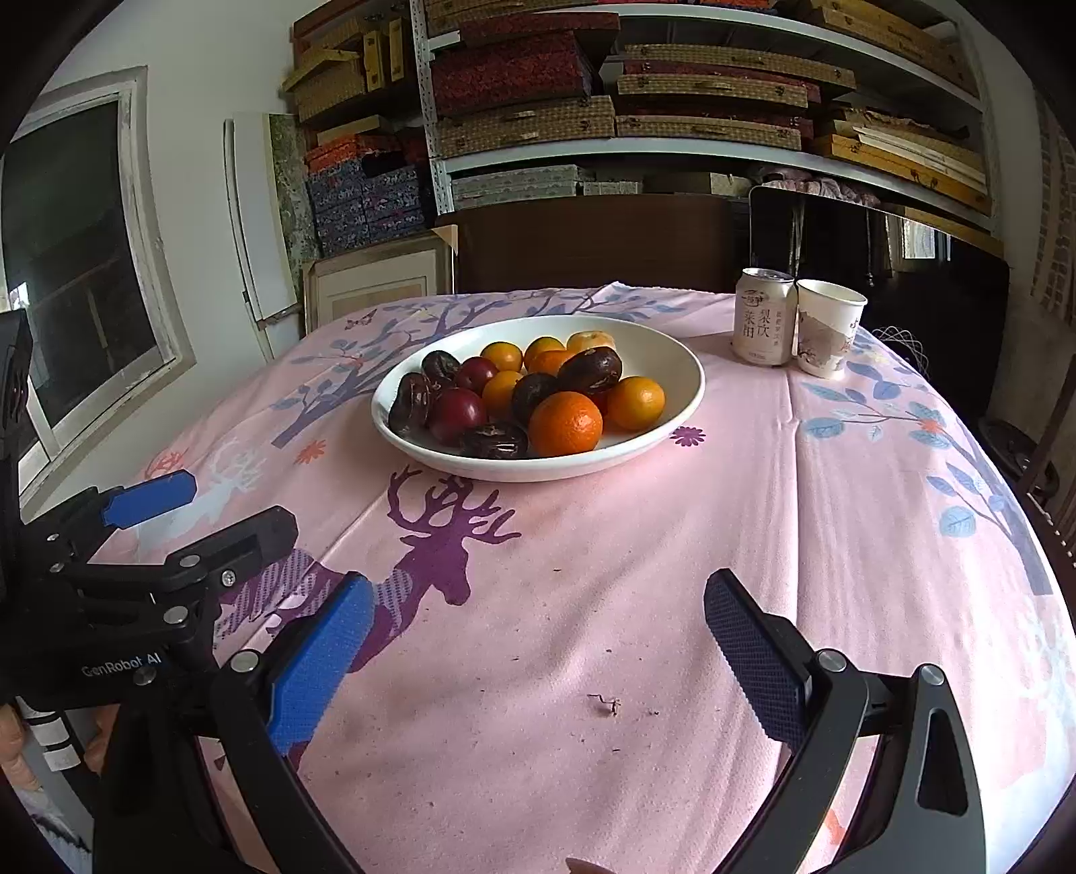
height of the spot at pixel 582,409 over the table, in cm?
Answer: 4.3 centimetres
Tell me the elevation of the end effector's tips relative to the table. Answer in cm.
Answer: 6.0 centimetres
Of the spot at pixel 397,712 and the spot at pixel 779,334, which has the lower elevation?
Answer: the spot at pixel 397,712
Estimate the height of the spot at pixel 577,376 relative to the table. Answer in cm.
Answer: 5.4 centimetres
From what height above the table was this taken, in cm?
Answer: 16.7 centimetres
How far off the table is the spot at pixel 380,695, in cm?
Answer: 0.0 centimetres
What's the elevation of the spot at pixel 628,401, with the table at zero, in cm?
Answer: 3.2 centimetres
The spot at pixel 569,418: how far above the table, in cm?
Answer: 4.1 centimetres
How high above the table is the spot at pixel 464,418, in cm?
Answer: 3.2 centimetres
